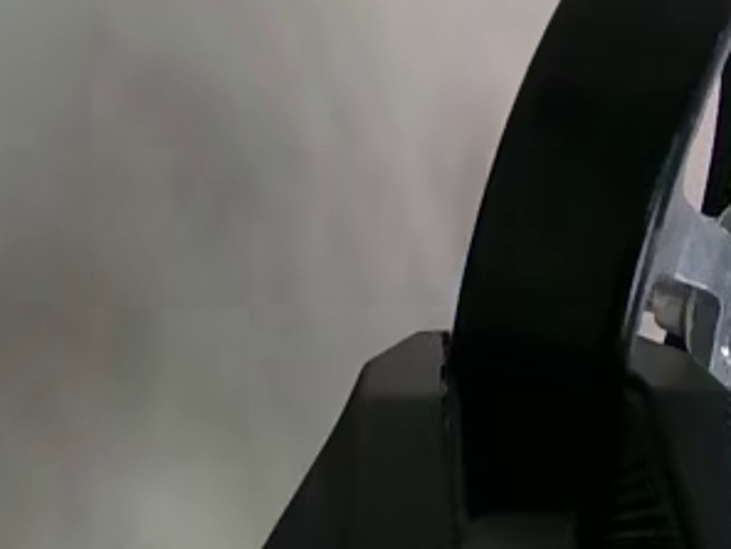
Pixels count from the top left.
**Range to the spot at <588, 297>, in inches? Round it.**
The camera is 3 inches from the spot at <588, 297>.

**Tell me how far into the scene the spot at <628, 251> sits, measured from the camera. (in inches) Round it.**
Around 3 inches.

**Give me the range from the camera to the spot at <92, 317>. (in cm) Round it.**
The camera is 14 centimetres from the spot at <92, 317>.

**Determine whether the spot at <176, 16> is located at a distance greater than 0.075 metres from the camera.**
yep

